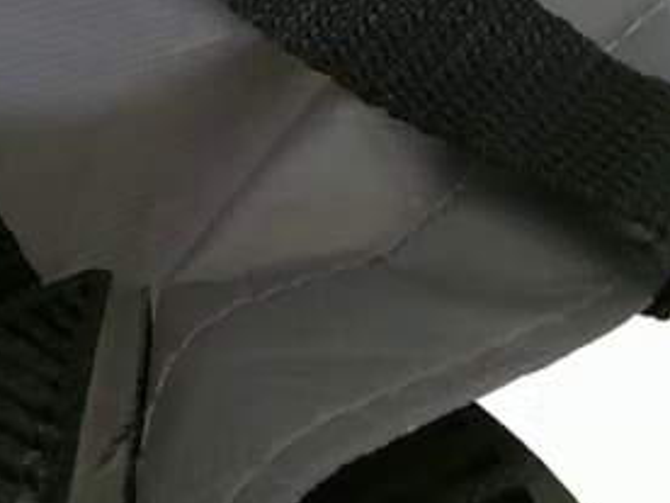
Measure how far pixel [523, 399] and pixel [634, 336] are from each other. (Unit: centimeters) 5.9 centimetres
What's the camera's distance to pixel [634, 336] in centimeters? 40.0 centimetres
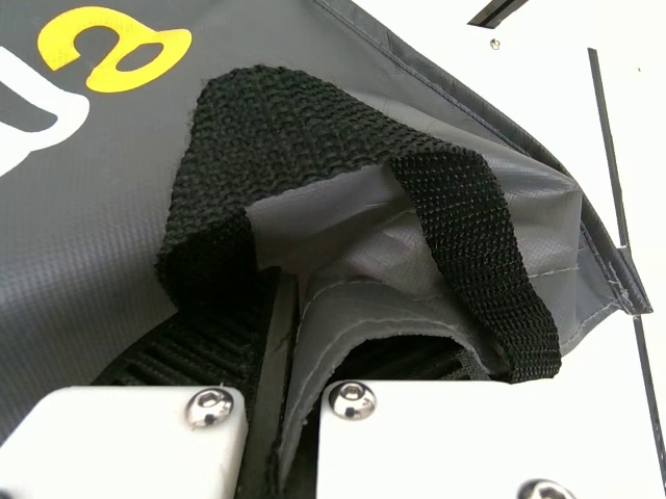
Measure how far pixel [528, 128] and pixel [614, 363] are from each other. (Unit: centimeters) 28.7 centimetres
What's the camera's distance to pixel [664, 155] in centimeters? 54.4 centimetres
